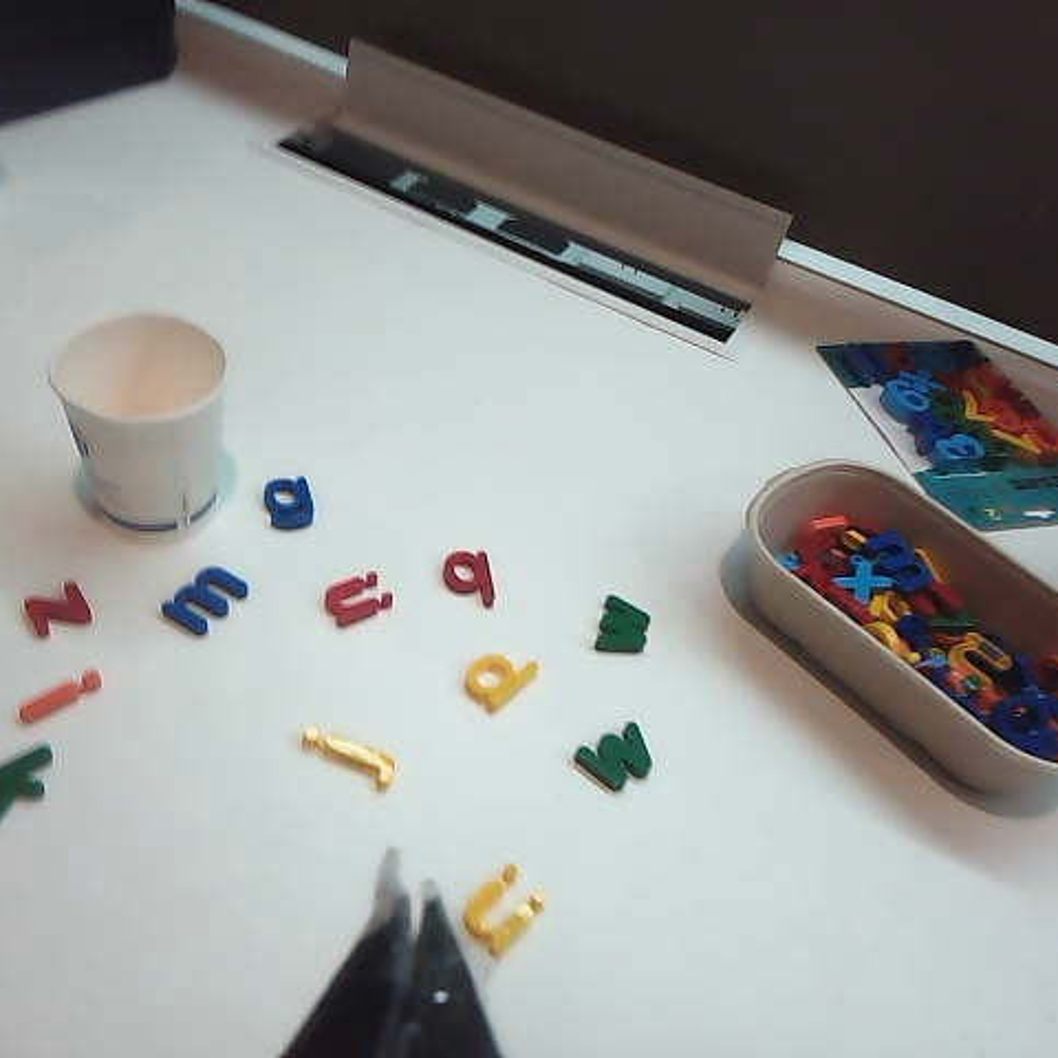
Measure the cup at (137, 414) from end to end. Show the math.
Actual size ≈ 9.6 cm
Edge pixels: (137, 316), (137, 530)
Size in pixels = 530 - 316 = 214 px
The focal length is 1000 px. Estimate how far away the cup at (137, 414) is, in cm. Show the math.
Distance = focal length * actual size / size in pixels = 1000 * 9.6 / 214 = 44.9 cm
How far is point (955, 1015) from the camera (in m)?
0.373
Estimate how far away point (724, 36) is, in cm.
67.9
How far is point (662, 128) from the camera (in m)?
0.738
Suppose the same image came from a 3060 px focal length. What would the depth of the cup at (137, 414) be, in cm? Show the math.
Distance = focal length * actual size / size in pixels = 3060 * 9.6 / 214 = 137.3 cm
